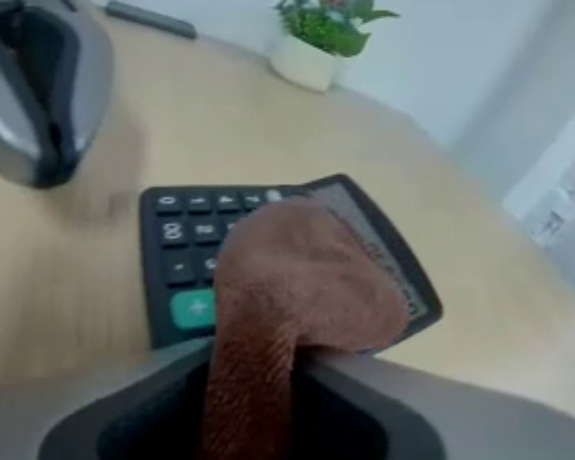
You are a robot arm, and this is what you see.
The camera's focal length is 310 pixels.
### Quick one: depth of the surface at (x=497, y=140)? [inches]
about 44.2 inches

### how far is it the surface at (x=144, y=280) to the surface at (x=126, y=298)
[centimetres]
about 1.4 centimetres

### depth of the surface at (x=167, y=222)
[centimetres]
about 15.4 centimetres

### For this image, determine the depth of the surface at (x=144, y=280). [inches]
about 5.2 inches

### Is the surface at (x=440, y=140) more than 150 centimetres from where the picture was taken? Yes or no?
no

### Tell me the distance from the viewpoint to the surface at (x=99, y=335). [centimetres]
about 11.7 centimetres

